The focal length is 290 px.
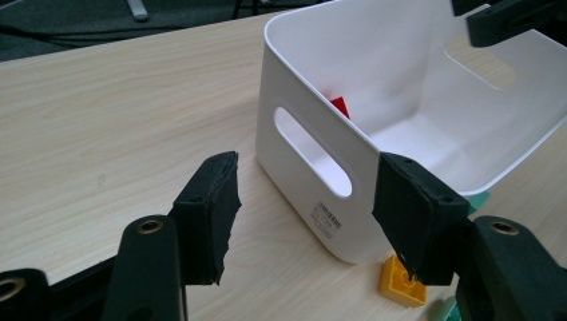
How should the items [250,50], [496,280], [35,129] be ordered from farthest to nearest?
[250,50]
[35,129]
[496,280]

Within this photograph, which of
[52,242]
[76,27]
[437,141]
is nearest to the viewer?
[52,242]

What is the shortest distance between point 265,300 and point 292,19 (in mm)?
228

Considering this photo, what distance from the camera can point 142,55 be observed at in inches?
15.41

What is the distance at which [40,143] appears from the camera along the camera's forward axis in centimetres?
28.9

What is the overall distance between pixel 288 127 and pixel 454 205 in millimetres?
272

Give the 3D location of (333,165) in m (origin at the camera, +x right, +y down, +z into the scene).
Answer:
(0.056, 0.005, 0.328)

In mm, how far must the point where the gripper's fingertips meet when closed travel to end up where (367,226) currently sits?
104

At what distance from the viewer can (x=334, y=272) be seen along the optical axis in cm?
26.1

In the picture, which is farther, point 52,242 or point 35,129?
point 35,129

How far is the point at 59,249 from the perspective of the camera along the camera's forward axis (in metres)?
0.236

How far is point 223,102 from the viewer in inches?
14.31

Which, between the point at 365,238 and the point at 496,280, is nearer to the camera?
the point at 496,280

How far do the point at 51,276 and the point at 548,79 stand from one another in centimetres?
47.0

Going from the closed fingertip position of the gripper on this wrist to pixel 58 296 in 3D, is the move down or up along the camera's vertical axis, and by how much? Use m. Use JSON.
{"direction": "down", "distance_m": 0.021}

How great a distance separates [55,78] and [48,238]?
0.207 metres

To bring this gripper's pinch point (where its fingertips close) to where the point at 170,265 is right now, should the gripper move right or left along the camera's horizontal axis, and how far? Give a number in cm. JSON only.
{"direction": "left", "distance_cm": 3.2}

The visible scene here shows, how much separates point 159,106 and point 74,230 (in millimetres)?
161

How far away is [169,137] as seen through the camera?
319 millimetres

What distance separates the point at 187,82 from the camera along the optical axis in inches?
14.74

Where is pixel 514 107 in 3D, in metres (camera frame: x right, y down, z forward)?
(0.248, -0.057, 0.309)

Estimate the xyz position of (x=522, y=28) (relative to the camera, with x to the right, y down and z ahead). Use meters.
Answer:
(0.147, -0.082, 0.178)

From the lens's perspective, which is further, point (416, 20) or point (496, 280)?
point (416, 20)

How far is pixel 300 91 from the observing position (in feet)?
0.614

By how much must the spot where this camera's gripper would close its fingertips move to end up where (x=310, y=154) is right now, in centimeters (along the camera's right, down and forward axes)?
(2.1, -1.5, 21.7)

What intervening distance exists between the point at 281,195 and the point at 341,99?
14.7 cm

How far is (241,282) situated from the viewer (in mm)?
243
